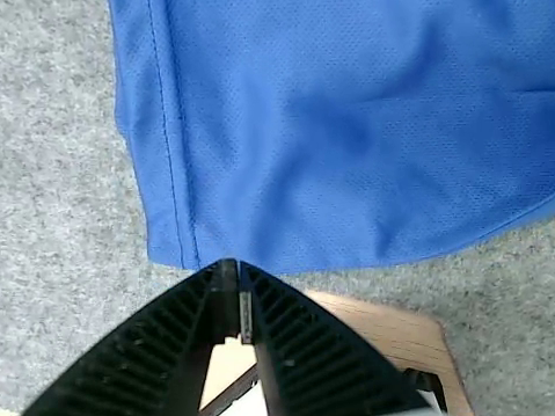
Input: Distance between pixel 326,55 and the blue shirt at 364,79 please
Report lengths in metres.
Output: 0.016m
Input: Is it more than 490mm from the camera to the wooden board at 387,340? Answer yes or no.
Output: no
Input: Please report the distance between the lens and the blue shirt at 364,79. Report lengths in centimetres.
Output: 18.5cm
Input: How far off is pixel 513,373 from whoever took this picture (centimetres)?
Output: 22.5cm
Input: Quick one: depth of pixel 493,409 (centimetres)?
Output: 23.0cm
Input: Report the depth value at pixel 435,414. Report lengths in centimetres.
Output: 8.0cm
